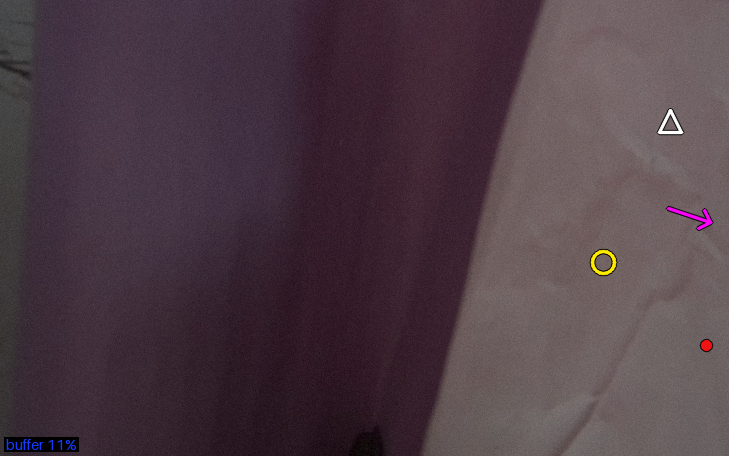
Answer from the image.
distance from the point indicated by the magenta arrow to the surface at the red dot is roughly 34 millimetres
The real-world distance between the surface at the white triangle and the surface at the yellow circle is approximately 48 millimetres.
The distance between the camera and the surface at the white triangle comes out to 133 millimetres.
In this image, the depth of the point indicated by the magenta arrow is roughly 139 millimetres.
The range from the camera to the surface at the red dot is 135 millimetres.
